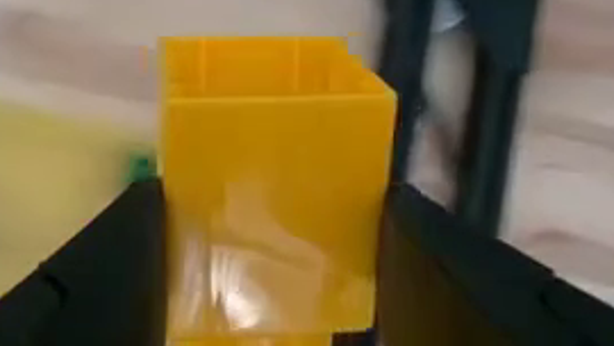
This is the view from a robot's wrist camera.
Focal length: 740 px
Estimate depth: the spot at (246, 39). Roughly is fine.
I'd say 123 mm.
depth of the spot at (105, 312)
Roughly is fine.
Close to 67 mm.
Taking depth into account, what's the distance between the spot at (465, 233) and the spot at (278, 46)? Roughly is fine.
My estimate is 49 mm.
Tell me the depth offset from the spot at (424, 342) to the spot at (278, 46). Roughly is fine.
35 mm farther.
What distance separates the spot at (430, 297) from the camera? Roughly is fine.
I'd estimate 86 mm.
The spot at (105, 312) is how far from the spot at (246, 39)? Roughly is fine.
It's about 67 mm.
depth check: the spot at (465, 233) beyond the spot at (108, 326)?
yes
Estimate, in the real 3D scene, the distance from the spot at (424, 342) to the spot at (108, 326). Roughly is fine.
I get 39 mm.
